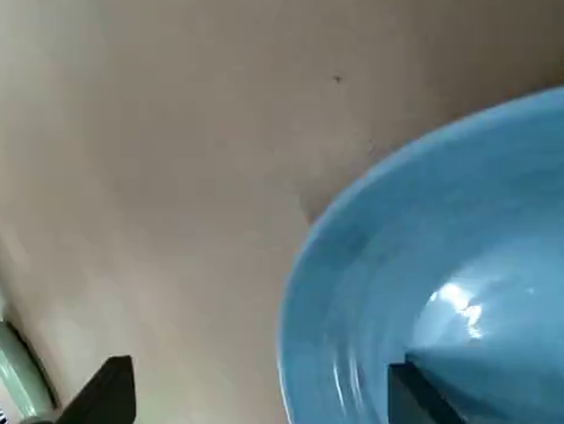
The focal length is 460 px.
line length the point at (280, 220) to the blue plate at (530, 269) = 3.1 in.
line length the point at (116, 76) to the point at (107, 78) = 0.3 in.
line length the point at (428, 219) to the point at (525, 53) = 1.6 in.
